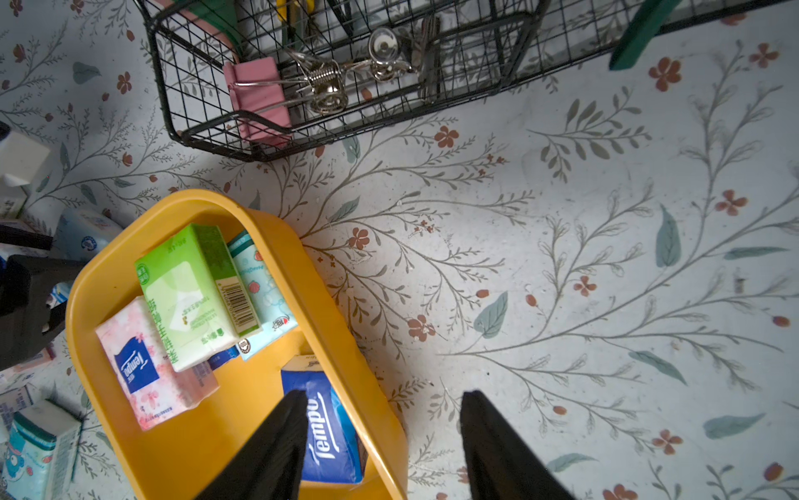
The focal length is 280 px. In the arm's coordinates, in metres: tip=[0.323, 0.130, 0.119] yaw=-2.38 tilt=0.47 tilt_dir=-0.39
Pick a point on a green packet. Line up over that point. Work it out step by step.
Green packet: pixel (195, 294)
Spot straight below the gripper: (421, 312)
Gap right in the picture ~ -0.132 m
Gap up in the picture ~ 0.019 m
Picture right, in the arm's axes = (cos(yaw), sin(yaw)) = (cos(-2.38), sin(-2.38)) = (-0.724, -0.690)
Picture up, in the arm's axes = (-sin(yaw), cos(yaw)) = (0.690, -0.724)
Move = gap right * picture right + gap up * picture up = -0.132 * (-0.724, -0.690) + 0.019 * (0.690, -0.724) = (0.109, 0.077) m
New position = tip + move = (0.323, 0.130) + (0.109, 0.077) = (0.432, 0.207) m
Distance to move = sqrt(0.109**2 + 0.077**2) = 0.133 m
Lined up before the move (within 0.02 m)? 0.133 >= 0.02, so no
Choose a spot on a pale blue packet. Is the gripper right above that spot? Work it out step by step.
Pale blue packet: pixel (276, 316)
Spot straight below the gripper: (421, 312)
Gap right in the picture ~ -0.100 m
Gap up in the picture ~ 0.000 m
Picture right, in the arm's axes = (cos(yaw), sin(yaw)) = (cos(-2.38), sin(-2.38)) = (-0.724, -0.690)
Picture up, in the arm's axes = (-sin(yaw), cos(yaw)) = (0.690, -0.724)
Move = gap right * picture right + gap up * picture up = -0.100 * (-0.724, -0.690) + 0.000 * (0.690, -0.724) = (0.072, 0.069) m
New position = tip + move = (0.323, 0.130) + (0.072, 0.069) = (0.395, 0.199) m
Distance to move = sqrt(0.072**2 + 0.069**2) = 0.100 m
Lined up (within 0.02 m)? 0.100 >= 0.02, so no
